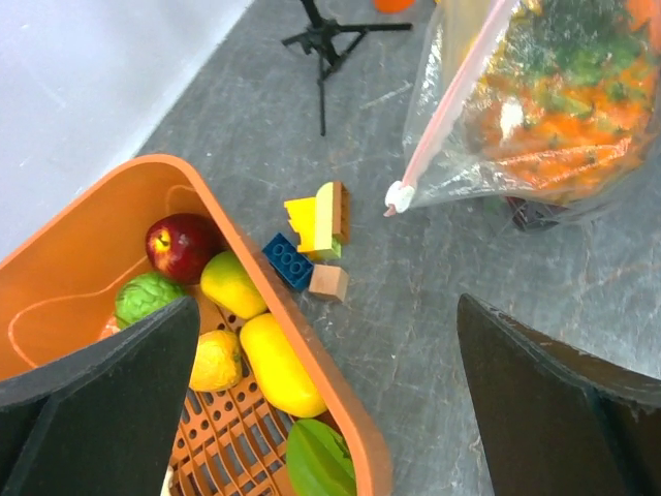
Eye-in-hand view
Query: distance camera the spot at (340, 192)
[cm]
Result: 48.4 centimetres
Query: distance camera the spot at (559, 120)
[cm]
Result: 23.7 centimetres
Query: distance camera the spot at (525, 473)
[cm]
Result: 9.6 centimetres
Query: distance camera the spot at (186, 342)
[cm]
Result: 13.4 centimetres
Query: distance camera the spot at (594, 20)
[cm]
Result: 22.2 centimetres
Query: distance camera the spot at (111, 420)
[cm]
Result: 8.8 centimetres
